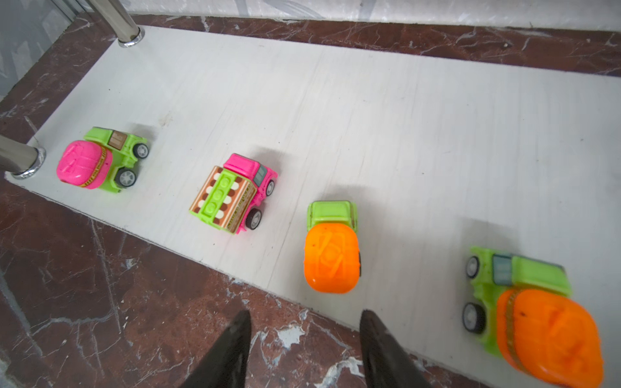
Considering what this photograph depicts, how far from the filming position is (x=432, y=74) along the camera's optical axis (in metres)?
0.172

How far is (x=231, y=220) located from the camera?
4.59 inches

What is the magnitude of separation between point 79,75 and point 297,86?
1.315ft

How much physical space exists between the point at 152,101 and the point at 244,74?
3.51 inches

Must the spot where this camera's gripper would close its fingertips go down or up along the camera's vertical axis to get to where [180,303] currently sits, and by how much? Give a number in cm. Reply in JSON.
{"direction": "down", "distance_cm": 4.1}

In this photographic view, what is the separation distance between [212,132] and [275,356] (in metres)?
0.176

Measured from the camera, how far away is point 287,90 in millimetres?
186

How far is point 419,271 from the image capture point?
0.402ft

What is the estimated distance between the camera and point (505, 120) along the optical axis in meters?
0.149

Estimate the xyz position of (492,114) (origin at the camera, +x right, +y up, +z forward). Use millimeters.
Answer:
(132, 53, 152)

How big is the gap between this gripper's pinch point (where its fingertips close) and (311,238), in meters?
0.033

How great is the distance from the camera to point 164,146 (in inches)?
7.19

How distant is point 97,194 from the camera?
0.571 ft

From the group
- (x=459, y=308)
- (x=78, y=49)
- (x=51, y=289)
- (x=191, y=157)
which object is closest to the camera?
(x=459, y=308)

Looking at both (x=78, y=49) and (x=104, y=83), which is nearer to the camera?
(x=104, y=83)

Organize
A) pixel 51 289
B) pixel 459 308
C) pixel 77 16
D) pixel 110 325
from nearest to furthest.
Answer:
pixel 459 308 < pixel 110 325 < pixel 51 289 < pixel 77 16

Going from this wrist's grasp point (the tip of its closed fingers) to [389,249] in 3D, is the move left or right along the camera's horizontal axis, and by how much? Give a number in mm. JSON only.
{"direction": "right", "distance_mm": 52}

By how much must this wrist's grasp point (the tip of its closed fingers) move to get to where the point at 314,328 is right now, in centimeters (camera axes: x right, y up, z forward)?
(1.1, -5.0, 8.3)

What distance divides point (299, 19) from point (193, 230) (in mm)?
358

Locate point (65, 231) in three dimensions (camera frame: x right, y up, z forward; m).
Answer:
(-0.265, -0.038, 0.244)

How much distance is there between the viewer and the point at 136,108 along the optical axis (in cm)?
20.4

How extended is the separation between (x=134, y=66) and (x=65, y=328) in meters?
0.248

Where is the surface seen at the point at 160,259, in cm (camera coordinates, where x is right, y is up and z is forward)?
(-14.0, -5.9, 21.7)

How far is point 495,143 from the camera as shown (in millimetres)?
144

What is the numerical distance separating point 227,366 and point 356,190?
4.36 inches

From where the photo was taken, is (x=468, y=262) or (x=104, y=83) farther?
(x=104, y=83)

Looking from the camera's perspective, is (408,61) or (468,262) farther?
(408,61)
